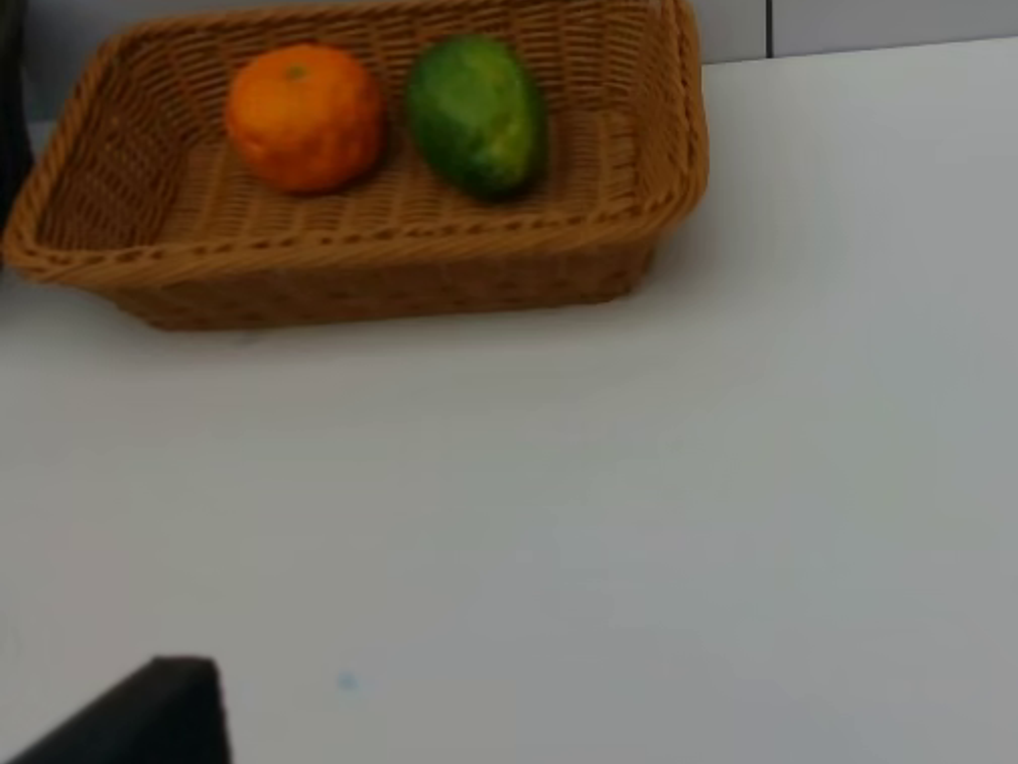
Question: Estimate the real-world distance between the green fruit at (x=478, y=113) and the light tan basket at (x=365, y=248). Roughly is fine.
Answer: About 11 cm.

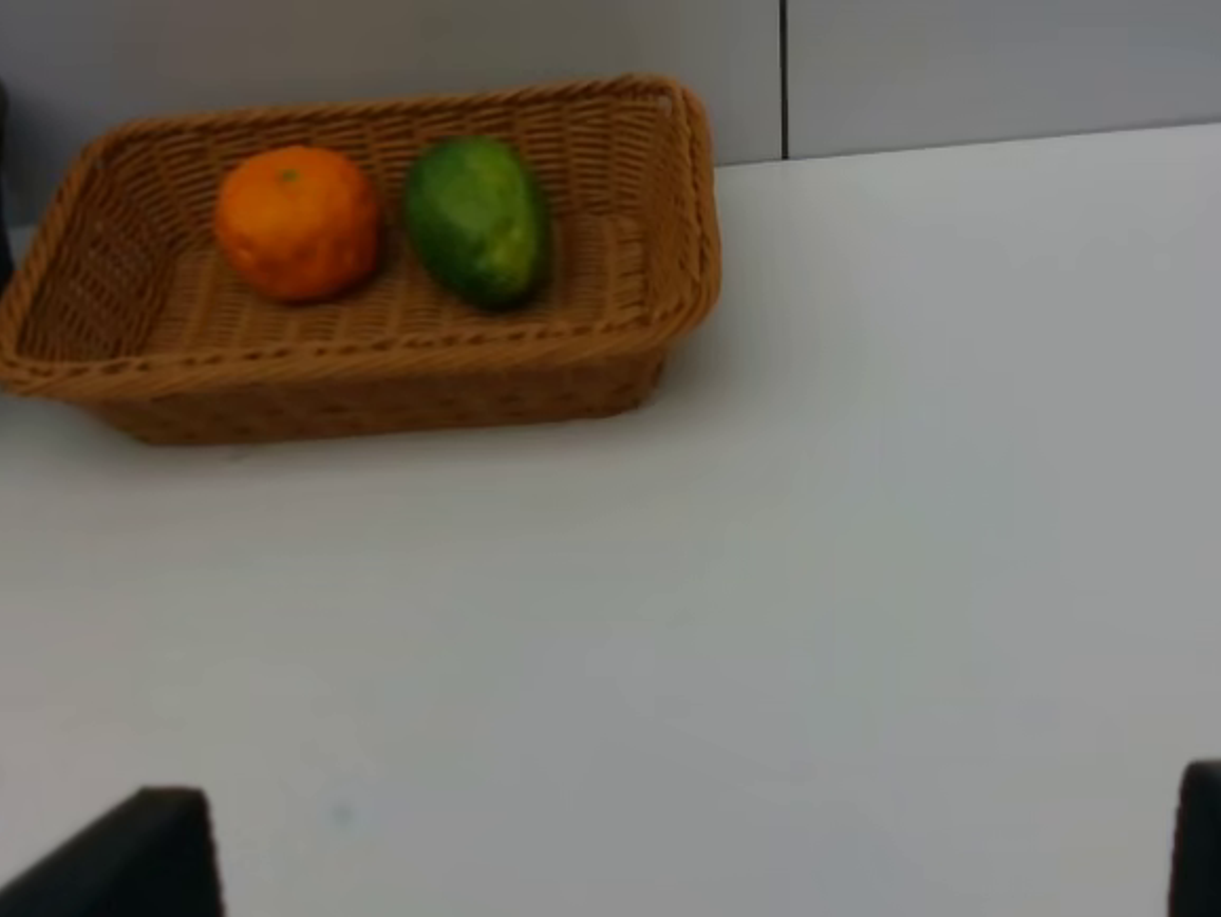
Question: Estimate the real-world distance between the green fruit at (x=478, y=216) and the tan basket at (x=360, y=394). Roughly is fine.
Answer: About 11 cm.

